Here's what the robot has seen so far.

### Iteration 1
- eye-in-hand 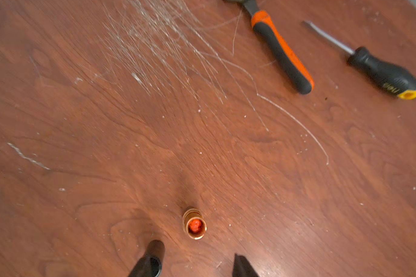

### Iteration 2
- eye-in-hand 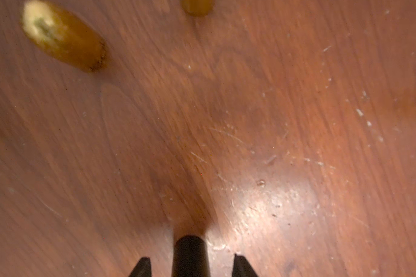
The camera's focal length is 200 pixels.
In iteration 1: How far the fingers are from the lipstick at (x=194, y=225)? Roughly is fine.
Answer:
0.09 m
